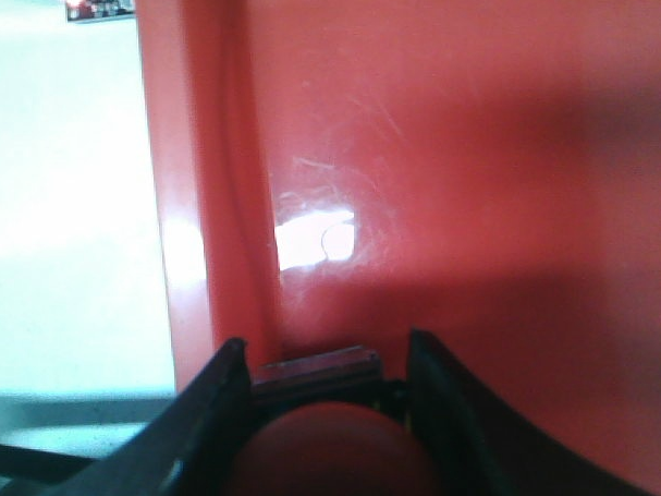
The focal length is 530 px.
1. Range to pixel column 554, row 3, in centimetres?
15.9 centimetres
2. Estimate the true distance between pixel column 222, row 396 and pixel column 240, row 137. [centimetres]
9.7 centimetres
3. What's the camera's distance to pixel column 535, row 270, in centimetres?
16.6 centimetres
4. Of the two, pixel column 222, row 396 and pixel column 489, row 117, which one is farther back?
pixel column 489, row 117
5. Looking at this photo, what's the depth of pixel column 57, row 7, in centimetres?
17.7 centimetres
